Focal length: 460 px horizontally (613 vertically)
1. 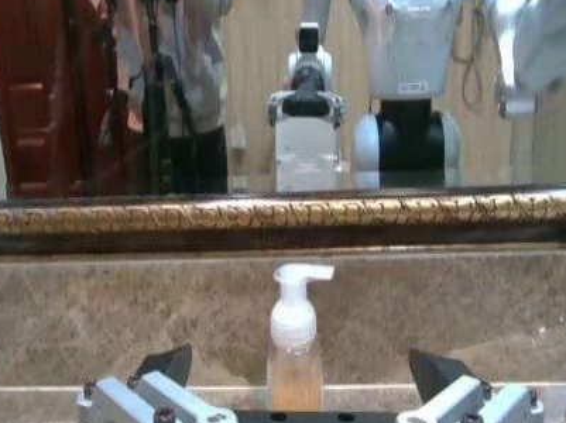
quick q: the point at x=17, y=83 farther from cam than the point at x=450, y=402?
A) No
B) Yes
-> B) Yes
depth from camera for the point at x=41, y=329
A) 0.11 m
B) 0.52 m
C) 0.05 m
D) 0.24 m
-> B) 0.52 m
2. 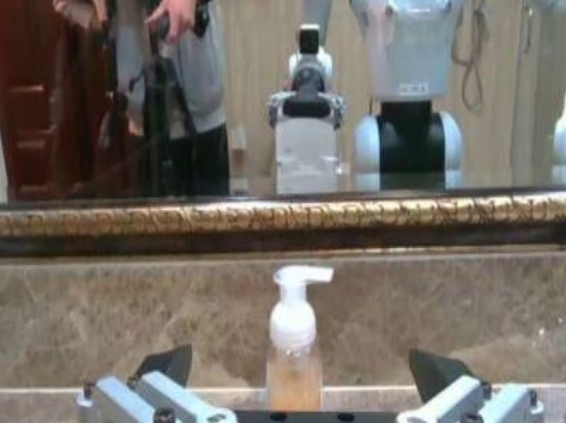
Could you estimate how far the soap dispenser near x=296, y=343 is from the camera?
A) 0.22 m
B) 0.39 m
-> B) 0.39 m
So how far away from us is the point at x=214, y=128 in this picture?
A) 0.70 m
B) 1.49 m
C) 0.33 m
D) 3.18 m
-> B) 1.49 m
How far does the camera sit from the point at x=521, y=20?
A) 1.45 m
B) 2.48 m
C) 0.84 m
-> B) 2.48 m
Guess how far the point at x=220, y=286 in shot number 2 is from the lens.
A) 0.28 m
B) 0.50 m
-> B) 0.50 m
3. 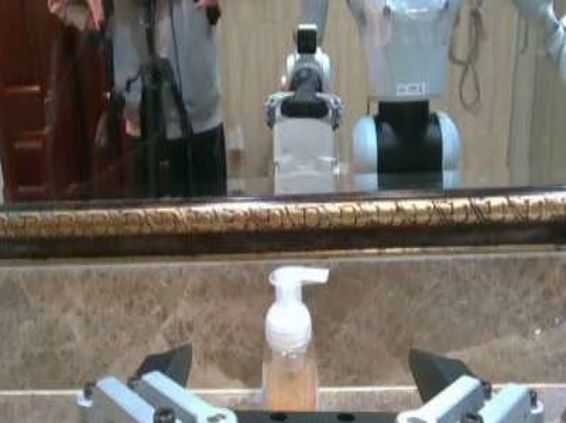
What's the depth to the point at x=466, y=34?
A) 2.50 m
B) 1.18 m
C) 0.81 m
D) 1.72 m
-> A) 2.50 m
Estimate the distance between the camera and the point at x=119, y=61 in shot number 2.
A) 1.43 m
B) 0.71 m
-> A) 1.43 m
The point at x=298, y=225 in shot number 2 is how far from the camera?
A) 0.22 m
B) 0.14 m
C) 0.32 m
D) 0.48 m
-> D) 0.48 m
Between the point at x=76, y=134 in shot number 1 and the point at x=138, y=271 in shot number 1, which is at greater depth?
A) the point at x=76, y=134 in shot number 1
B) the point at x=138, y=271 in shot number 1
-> A) the point at x=76, y=134 in shot number 1
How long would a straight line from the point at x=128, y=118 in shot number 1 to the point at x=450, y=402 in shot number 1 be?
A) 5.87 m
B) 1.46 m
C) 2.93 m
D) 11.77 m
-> B) 1.46 m
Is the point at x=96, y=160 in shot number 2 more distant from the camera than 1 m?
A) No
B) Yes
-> B) Yes
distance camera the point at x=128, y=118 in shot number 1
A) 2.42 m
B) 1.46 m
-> B) 1.46 m
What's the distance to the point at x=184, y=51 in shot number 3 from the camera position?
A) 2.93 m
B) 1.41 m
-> B) 1.41 m
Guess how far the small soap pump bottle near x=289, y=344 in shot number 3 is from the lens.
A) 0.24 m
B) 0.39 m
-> B) 0.39 m
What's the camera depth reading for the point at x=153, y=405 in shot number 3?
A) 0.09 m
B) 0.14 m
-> B) 0.14 m
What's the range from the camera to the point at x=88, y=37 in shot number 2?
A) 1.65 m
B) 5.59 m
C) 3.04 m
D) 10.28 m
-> A) 1.65 m
